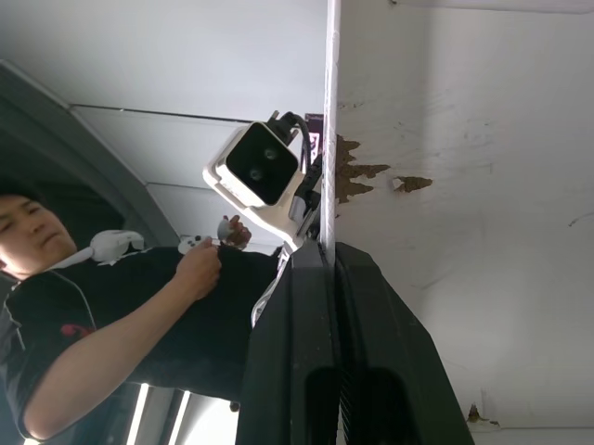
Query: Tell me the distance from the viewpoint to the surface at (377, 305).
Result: 2.8 in.
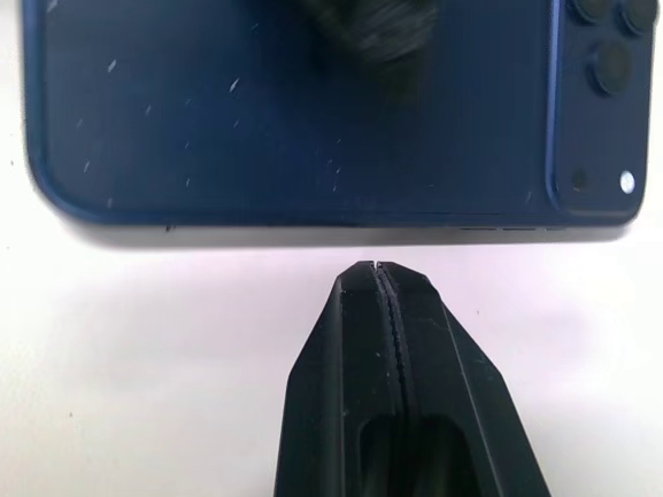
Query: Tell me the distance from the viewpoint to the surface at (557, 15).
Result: 5.6 in.
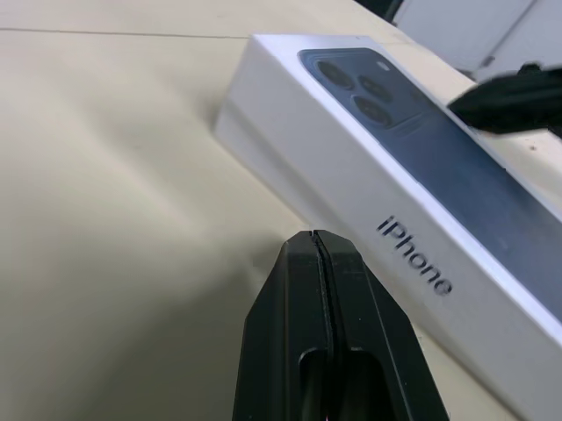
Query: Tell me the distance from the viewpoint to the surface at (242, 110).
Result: 5.1 in.
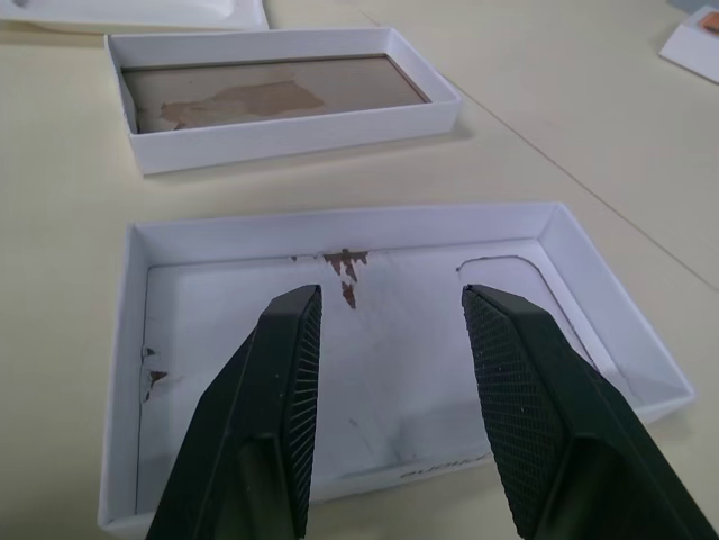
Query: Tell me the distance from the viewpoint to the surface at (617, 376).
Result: 7.1 in.
